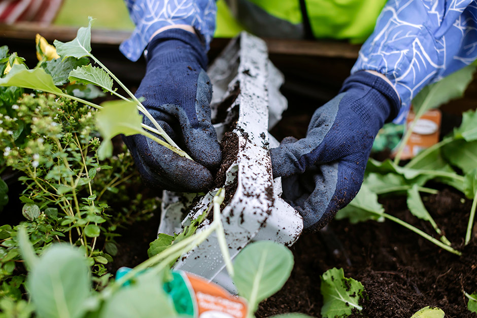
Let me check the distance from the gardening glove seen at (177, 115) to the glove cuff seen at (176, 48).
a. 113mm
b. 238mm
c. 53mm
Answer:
a.
